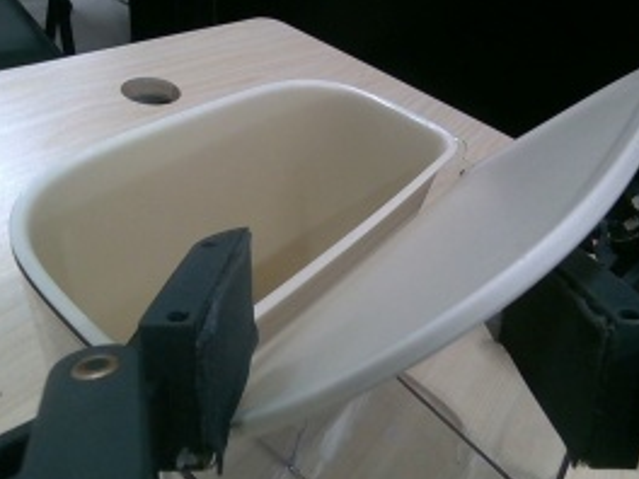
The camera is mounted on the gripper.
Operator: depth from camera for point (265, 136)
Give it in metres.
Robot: It's about 0.214 m away.
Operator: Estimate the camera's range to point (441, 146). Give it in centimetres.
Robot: Maybe 21.0 cm.
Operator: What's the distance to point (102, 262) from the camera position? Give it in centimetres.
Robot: About 17.2 cm.
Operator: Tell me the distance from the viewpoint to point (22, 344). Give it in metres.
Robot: Around 0.258 m.
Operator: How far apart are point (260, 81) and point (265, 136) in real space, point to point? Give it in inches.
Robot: Straight line: 12.9 in.
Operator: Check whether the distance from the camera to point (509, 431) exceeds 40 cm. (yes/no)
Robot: No.
